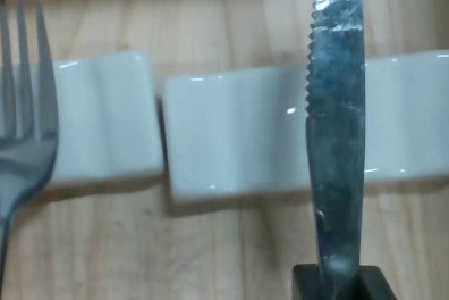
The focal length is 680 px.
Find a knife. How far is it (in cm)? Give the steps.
Location: (336, 71)
Edges: (307, 109), (364, 109)
Span in pixels = 364 - 307 = 57 px
Actual span: about 1.4 cm
Distance from the camera = focal length * actual span / span in pixels = 680 * 1.4 / 57 = 16.7 cm
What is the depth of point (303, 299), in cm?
15.9
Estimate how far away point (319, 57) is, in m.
0.173
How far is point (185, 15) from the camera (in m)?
0.269
